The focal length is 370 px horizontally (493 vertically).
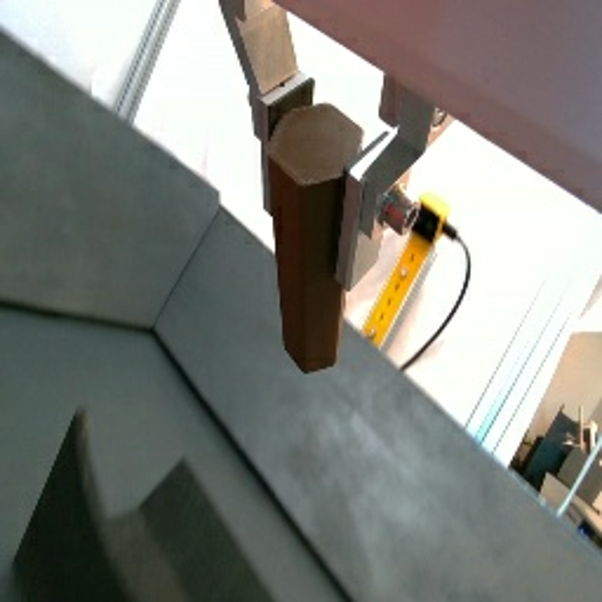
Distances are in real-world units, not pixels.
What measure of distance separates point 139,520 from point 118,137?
0.37m

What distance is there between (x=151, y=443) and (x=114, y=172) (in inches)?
10.50

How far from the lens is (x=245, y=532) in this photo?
0.32 m

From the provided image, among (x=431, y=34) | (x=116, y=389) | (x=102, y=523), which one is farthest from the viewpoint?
(x=116, y=389)

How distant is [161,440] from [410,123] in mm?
320

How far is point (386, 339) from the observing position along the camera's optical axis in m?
0.56

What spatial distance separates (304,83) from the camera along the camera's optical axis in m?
0.13

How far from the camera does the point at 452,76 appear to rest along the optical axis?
2.72 inches

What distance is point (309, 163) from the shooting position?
0.12 m

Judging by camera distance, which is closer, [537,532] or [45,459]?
[45,459]

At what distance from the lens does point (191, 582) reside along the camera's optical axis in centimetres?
23.7

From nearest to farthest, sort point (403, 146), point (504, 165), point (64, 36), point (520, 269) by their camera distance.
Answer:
point (403, 146)
point (520, 269)
point (504, 165)
point (64, 36)

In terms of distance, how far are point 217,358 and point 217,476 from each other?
130 millimetres

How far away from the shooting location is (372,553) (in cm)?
34.9

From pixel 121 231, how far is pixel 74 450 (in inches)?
12.51

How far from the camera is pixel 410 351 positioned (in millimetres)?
570

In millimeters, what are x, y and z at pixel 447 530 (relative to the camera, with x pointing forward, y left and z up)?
(365, -154, -170)

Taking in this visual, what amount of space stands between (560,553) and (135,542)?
15.38 inches

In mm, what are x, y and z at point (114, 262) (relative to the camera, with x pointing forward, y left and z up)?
(442, 217, 38)

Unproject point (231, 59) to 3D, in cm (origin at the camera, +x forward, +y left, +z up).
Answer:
(83.4, 14.1, 41.6)

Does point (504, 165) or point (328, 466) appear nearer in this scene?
point (328, 466)

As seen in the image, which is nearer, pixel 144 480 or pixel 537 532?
pixel 144 480

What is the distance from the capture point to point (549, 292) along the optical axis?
1.626 feet
